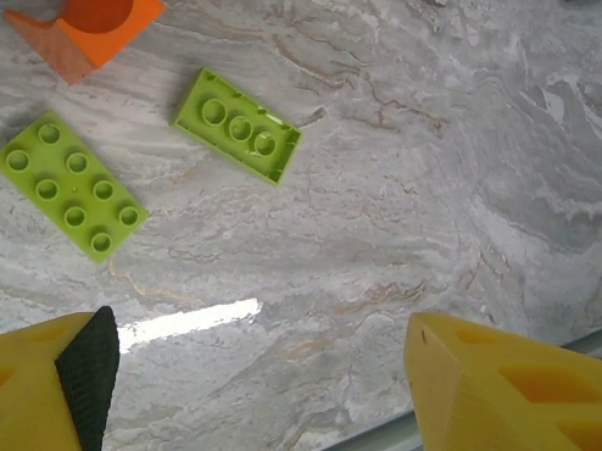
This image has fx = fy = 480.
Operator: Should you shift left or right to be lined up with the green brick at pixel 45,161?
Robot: Left
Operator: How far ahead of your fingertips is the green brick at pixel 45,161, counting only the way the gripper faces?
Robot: Approx. 10.9 centimeters
